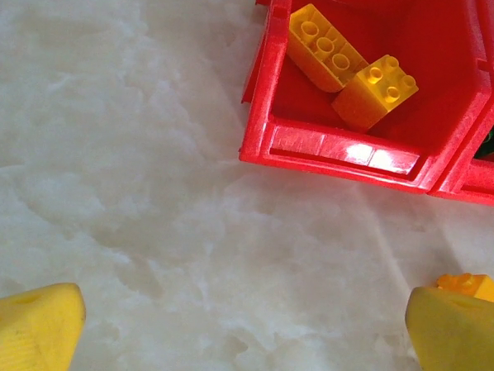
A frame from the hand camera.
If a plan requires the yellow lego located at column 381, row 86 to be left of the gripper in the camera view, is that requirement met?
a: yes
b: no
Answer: b
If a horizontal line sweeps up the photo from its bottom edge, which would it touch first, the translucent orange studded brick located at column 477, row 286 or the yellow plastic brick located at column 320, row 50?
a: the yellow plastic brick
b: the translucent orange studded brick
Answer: b
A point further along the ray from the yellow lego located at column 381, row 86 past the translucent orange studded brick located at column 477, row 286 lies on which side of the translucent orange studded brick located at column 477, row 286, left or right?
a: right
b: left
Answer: a
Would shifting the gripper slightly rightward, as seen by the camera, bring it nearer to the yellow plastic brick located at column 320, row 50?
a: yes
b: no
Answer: a
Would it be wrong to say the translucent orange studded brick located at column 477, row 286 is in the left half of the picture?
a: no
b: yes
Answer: b
